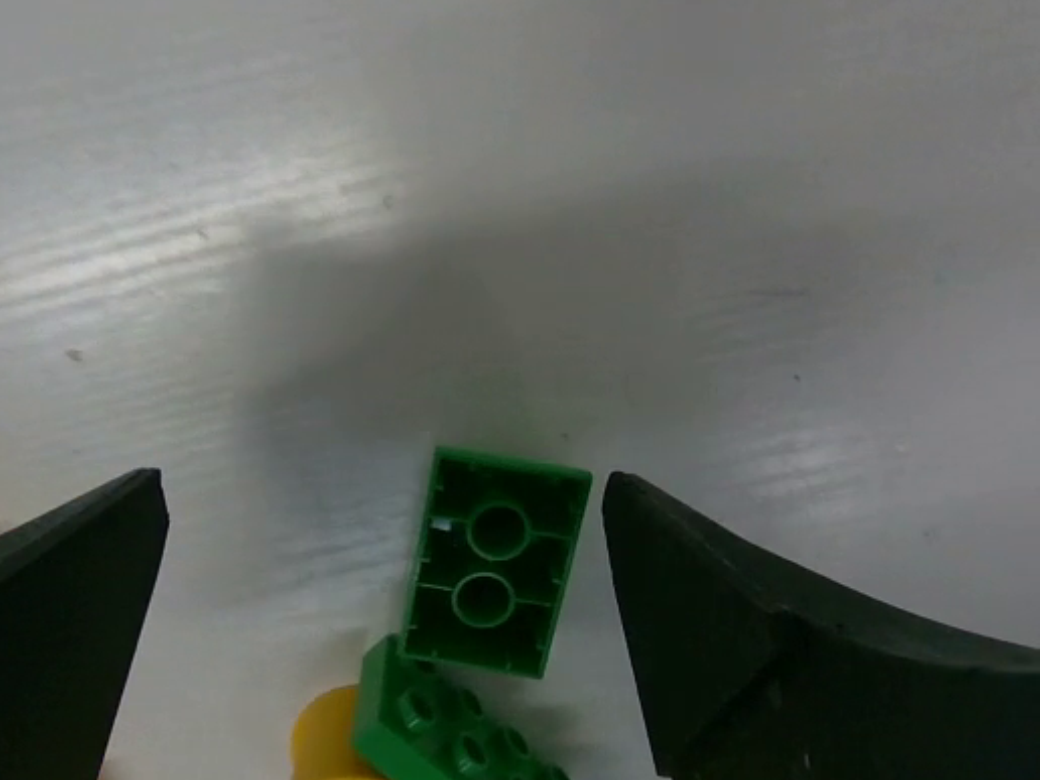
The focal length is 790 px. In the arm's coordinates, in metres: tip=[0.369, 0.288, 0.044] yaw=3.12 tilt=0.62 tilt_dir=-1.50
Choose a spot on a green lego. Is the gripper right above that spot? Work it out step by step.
Green lego: pixel (424, 730)
Where the gripper would land: (396, 445)
Error right in the picture ~ 0.008 m
Error up in the picture ~ -0.055 m
Picture right, in the arm's axes = (cos(yaw), sin(yaw)) = (cos(3.12), sin(3.12)) = (-1.000, 0.022)
Picture up, in the arm's axes = (-sin(yaw), cos(yaw)) = (-0.022, -1.000)
Move = error right * picture right + error up * picture up = 0.008 * (-1.000, 0.022) + (-0.055) * (-0.022, -1.000) = (-0.007, 0.055) m
New position = tip + move = (0.369, 0.288) + (-0.007, 0.055) = (0.362, 0.343) m
Distance to move = sqrt((-0.007)**2 + 0.055**2) = 0.055 m
Lined up (within 0.02 m)? 0.055 >= 0.02, so no
